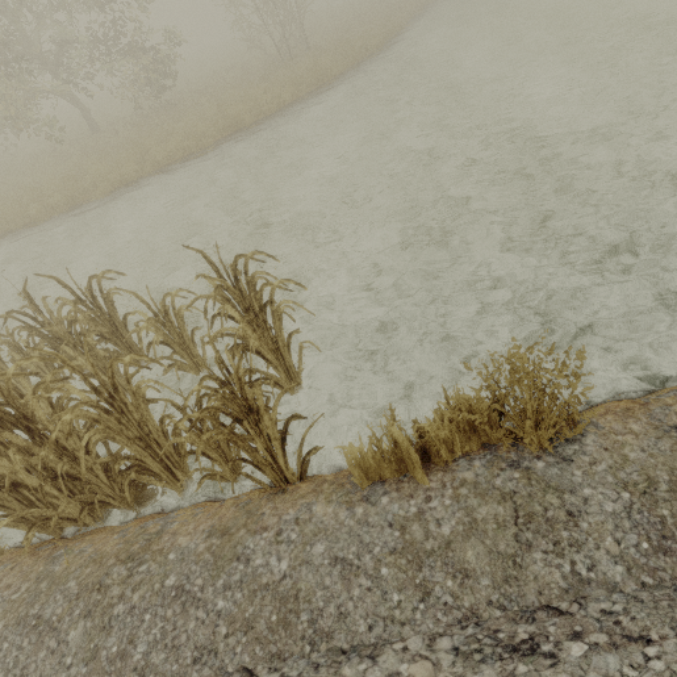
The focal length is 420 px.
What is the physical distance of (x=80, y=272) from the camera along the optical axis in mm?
9266

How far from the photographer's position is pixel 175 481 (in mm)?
3970

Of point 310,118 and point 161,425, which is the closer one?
point 161,425

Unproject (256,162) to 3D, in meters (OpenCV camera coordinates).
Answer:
(-2.23, -4.83, 11.31)

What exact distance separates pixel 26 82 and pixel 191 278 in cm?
1232

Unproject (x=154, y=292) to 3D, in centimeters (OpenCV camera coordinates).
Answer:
(-332, -85, 761)

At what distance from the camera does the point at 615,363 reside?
12.6 feet

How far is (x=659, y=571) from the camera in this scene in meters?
2.06

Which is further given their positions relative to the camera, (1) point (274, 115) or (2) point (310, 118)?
(1) point (274, 115)

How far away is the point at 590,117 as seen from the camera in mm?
7562

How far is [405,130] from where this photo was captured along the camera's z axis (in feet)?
32.2

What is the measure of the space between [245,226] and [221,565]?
6.96 metres

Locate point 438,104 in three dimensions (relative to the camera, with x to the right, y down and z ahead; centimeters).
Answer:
(257, -604, 1054)

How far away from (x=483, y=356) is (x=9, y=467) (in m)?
4.29

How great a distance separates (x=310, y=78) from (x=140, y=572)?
1715 cm

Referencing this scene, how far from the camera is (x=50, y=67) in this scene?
1803 cm

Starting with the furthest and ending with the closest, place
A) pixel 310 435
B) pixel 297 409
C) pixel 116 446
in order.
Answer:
pixel 116 446 → pixel 297 409 → pixel 310 435

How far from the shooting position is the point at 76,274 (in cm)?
927

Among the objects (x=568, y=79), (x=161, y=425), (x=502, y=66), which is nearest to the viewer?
(x=161, y=425)

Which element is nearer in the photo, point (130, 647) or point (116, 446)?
point (130, 647)

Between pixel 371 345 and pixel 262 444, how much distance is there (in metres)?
2.19

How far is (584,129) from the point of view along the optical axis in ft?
23.9

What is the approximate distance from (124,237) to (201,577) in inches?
370
